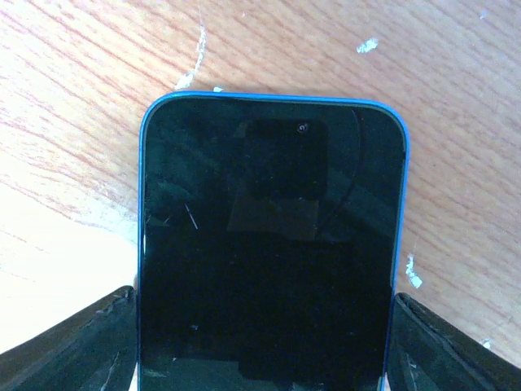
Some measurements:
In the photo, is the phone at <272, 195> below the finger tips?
no

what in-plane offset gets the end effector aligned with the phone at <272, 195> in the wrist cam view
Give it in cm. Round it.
right by 0 cm; up by 3 cm

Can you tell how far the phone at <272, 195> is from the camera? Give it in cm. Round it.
9 cm

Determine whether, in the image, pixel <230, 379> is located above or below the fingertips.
below

